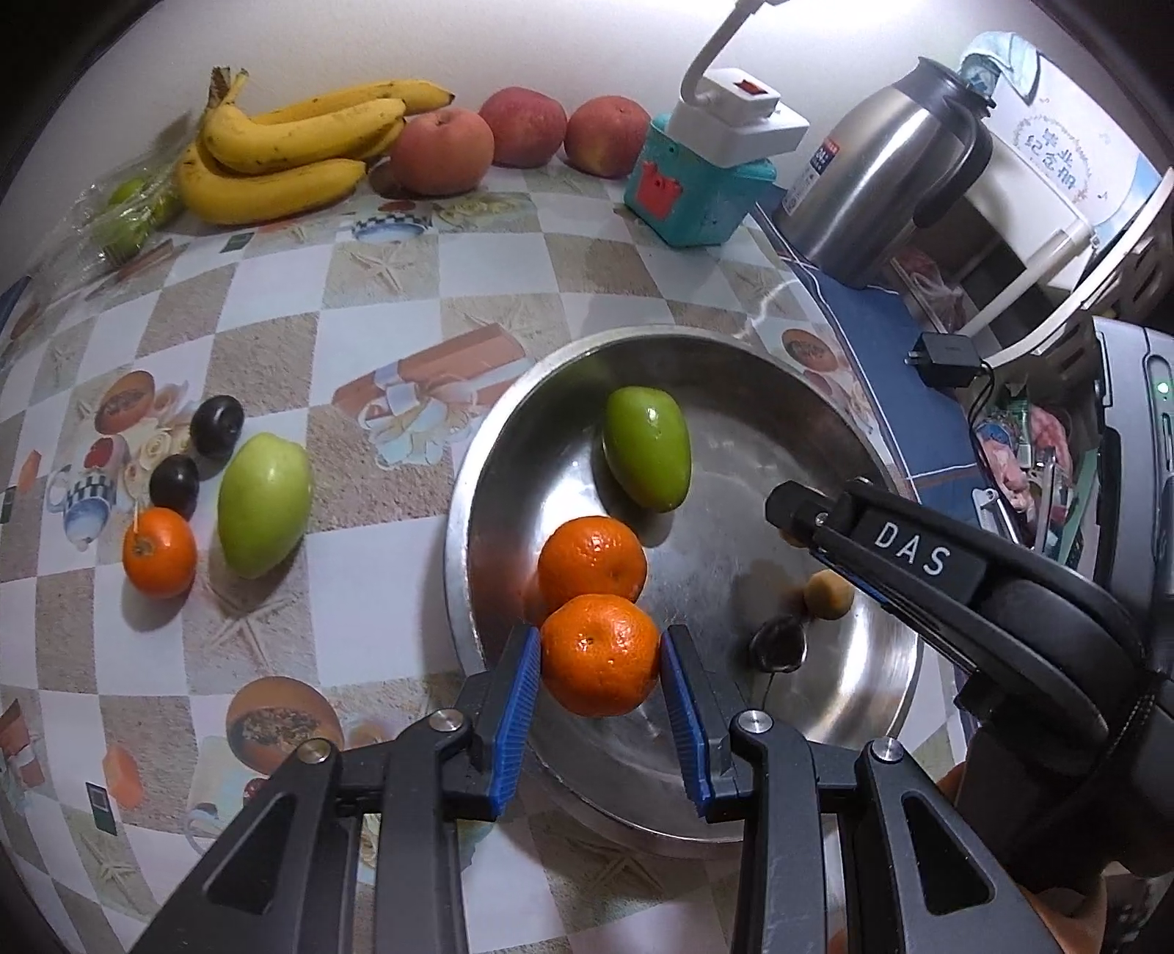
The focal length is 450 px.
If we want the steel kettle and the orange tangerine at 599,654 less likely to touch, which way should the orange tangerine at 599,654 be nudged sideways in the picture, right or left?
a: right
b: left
b
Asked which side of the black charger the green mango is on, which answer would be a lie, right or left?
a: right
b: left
a
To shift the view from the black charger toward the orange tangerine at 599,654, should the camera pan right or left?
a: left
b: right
a
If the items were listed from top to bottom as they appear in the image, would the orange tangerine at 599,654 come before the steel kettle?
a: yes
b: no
b
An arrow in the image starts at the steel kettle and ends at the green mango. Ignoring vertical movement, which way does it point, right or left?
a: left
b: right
a
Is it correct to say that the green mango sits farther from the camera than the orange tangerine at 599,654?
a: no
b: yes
b
